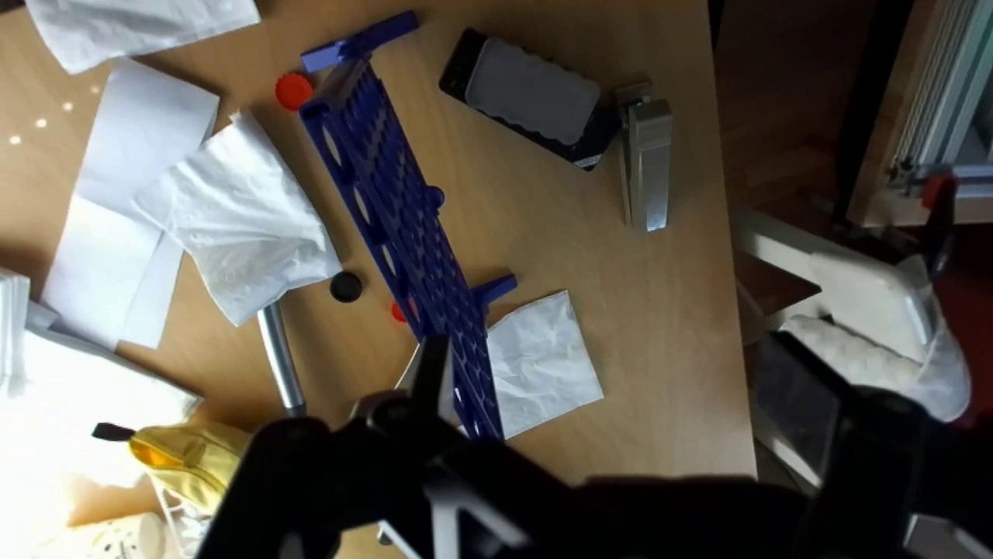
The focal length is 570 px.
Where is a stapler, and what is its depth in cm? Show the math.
Position in the image: (648, 162)
Edge pixels: (641, 82), (653, 231)
Size in the image = √((653 - 641)² + (231 - 82)²) = 149 px
Real size ≈ 13.7 cm
Depth = focal length × real size / size in the image = 570 × 13.7 / 149 = 52.4 cm
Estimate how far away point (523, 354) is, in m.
0.642
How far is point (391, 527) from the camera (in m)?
0.115
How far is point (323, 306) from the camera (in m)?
0.586
